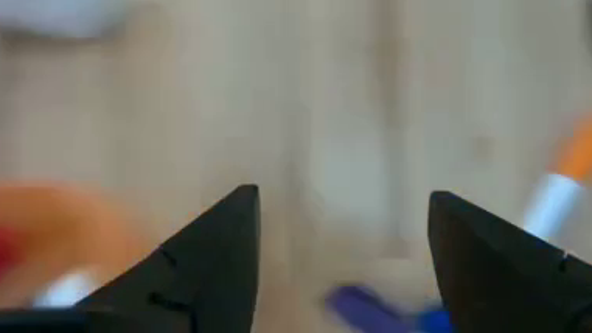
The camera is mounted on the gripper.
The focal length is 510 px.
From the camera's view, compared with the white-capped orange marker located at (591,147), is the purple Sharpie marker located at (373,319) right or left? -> left
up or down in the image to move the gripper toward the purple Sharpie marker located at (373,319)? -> down
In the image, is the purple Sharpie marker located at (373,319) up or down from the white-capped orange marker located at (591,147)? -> down
